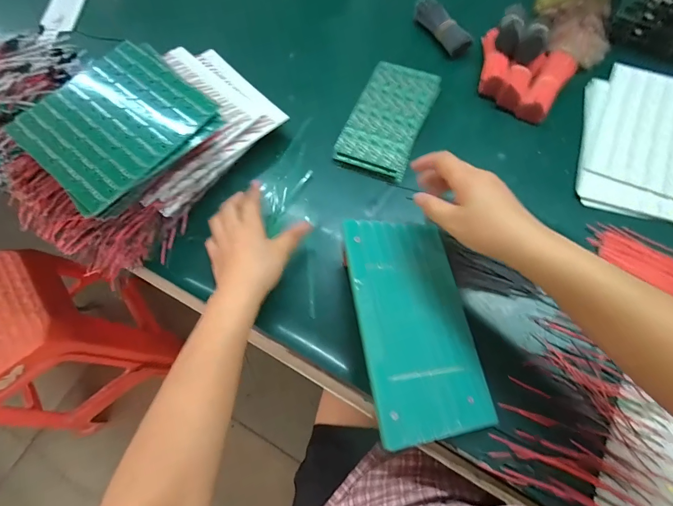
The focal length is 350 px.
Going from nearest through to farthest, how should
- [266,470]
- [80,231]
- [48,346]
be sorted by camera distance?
[80,231] < [48,346] < [266,470]

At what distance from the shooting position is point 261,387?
3.627 feet

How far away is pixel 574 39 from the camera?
1.789 feet

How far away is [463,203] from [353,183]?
20.8 cm

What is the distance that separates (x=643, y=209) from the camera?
0.470 m

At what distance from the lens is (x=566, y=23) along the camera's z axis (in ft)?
1.799

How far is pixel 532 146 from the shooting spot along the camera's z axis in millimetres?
514

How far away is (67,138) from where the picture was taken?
43.9cm

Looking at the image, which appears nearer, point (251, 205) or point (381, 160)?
point (251, 205)

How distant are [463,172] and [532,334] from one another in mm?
222

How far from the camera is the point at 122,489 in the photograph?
0.857ft

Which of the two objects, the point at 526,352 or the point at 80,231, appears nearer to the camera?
the point at 526,352

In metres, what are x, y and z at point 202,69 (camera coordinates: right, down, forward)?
(-0.215, -0.294, 0.564)

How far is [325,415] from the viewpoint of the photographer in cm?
55.3

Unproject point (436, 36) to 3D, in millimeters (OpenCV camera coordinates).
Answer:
(171, -367, 598)

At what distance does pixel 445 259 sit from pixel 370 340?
0.157 m

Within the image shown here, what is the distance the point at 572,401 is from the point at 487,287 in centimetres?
15.0

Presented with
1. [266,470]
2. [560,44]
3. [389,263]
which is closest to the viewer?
[389,263]

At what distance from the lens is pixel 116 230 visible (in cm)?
46.6

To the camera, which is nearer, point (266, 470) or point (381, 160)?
point (381, 160)

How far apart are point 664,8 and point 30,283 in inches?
51.10

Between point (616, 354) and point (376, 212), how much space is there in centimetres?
31.0

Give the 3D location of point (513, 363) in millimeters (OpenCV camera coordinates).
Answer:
(212, 132, 421)
